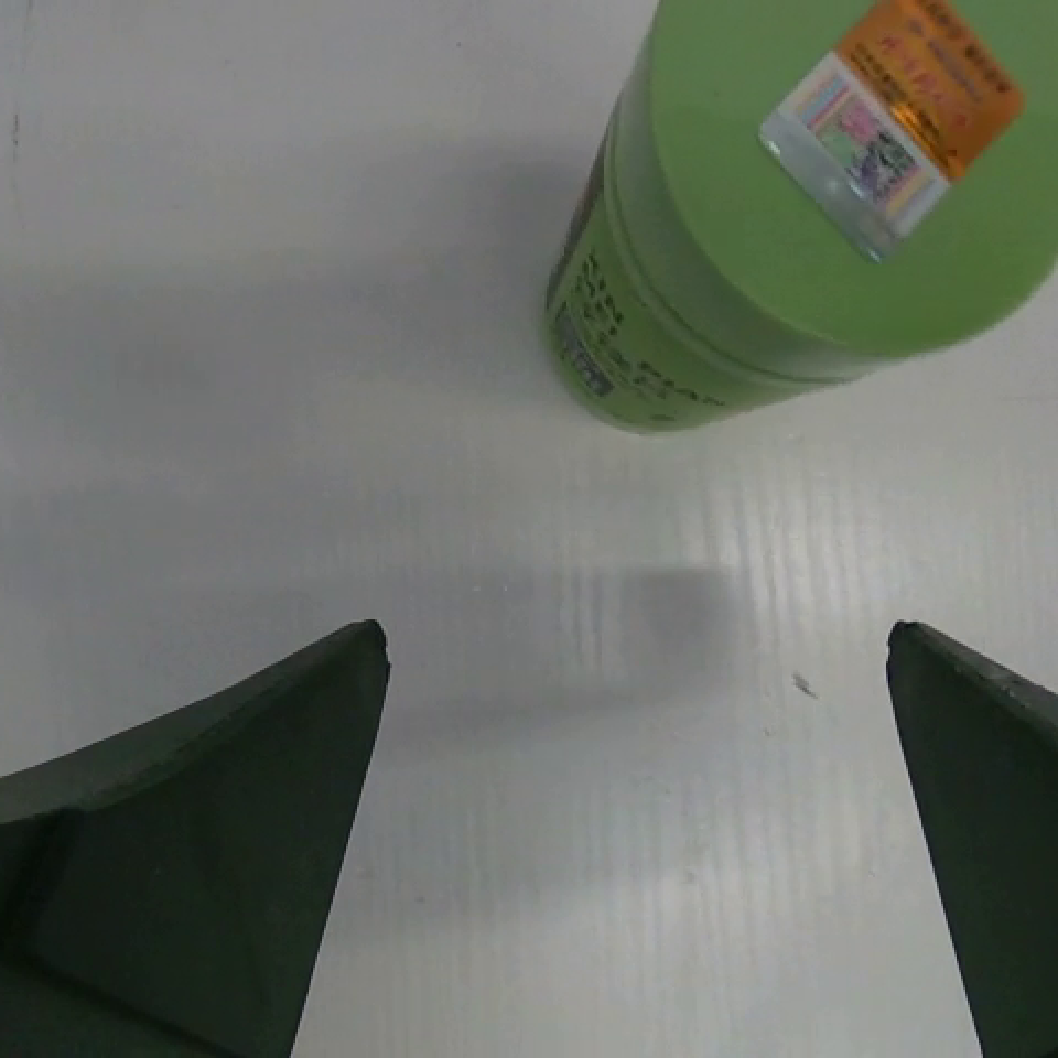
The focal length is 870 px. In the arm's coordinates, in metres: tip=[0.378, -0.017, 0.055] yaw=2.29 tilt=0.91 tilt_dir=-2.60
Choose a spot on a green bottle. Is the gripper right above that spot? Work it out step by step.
Green bottle: at (838, 186)
Going straight down, the gripper lands at: (594, 621)
Error right in the picture ≈ 0.008 m
Error up in the picture ≈ 0.054 m
Picture right, in the arm's axes = (cos(yaw), sin(yaw)) = (cos(2.29), sin(2.29)) = (-0.659, 0.752)
Picture up, in the arm's axes = (-sin(yaw), cos(yaw)) = (-0.752, -0.659)
Move = error right · picture right + error up · picture up = 0.008 · (-0.659, 0.752) + 0.054 · (-0.752, -0.659) = (-0.046, -0.030) m
New position = tip + move = (0.378, -0.017) + (-0.046, -0.030) = (0.332, -0.047) m
Length of the move = √((-0.046)² + (-0.030)²) = 0.055 m
Lined up (within 0.02 m)? 0.055 ≥ 0.02, so no
